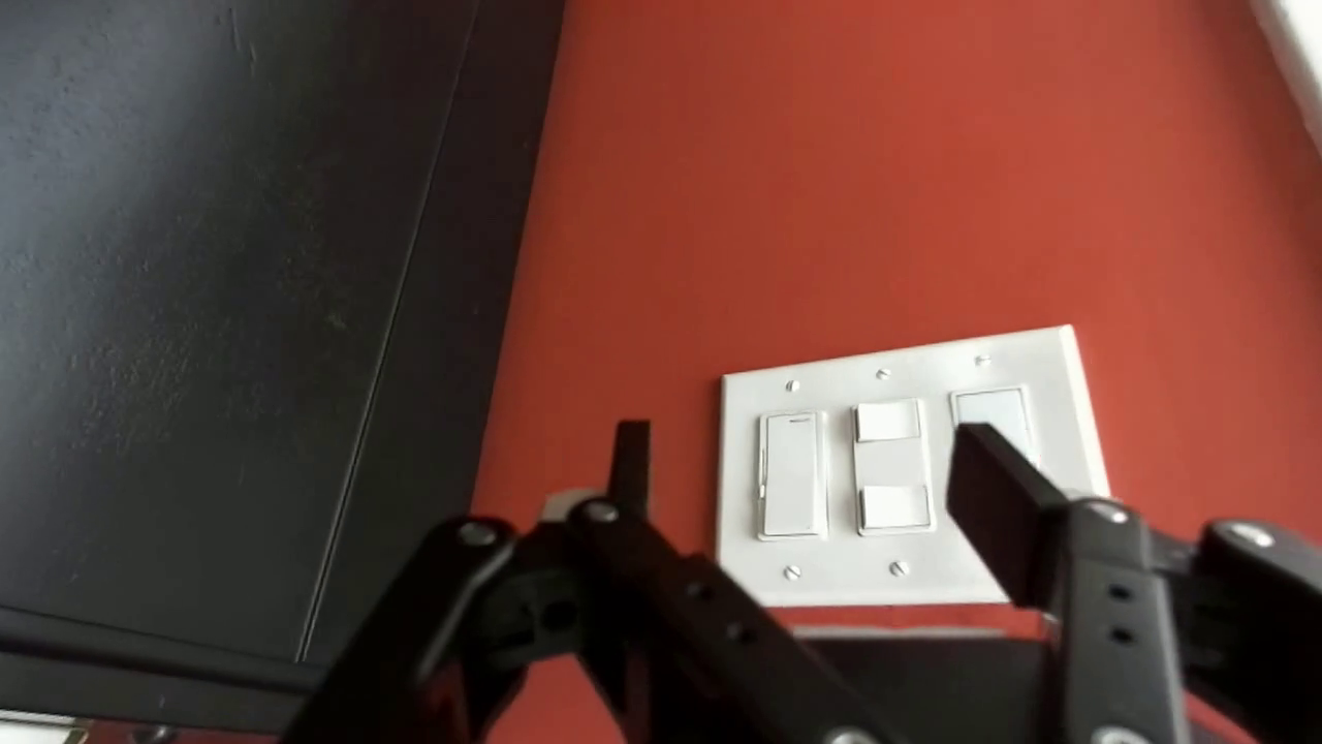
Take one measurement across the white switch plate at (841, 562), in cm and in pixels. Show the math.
Physical size ≈ 12.1 cm
Edges: (888, 351), (924, 605)
Apparent size = sqrt((924 - 888)^2 + (605 - 351)^2) = 257 px
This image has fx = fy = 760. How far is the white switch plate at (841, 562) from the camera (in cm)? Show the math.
Distance = focal length * physical size / apparent size = 760 * 12.1 / 257 = 35.8 cm
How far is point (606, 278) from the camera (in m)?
0.458
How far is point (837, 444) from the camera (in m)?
0.357
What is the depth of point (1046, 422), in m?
0.327
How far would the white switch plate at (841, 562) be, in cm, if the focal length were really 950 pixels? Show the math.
Distance = focal length * physical size / apparent size = 950 * 12.1 / 257 = 44.7 cm
